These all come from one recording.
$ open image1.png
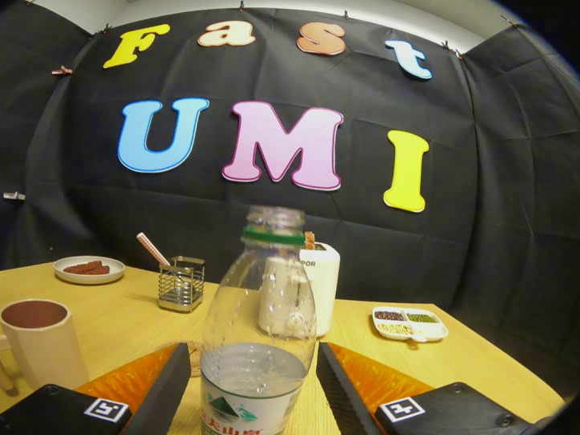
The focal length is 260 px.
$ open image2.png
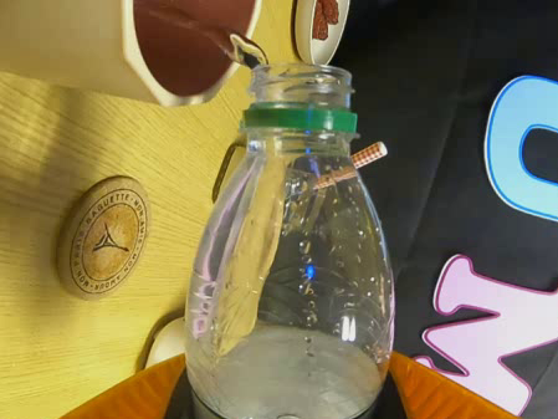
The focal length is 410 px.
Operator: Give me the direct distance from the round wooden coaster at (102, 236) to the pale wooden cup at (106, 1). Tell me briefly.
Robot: Approximately 0.200 meters.
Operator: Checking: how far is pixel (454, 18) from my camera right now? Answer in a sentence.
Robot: Its depth is about 0.685 meters.
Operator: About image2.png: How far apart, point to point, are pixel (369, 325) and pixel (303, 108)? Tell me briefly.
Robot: About 0.067 meters apart.
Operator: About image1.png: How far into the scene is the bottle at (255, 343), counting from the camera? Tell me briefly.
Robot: About 0.109 meters.
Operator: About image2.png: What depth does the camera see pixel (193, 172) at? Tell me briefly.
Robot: Around 0.343 meters.
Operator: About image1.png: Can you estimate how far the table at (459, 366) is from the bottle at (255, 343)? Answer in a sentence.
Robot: That's roughly 0.384 meters.
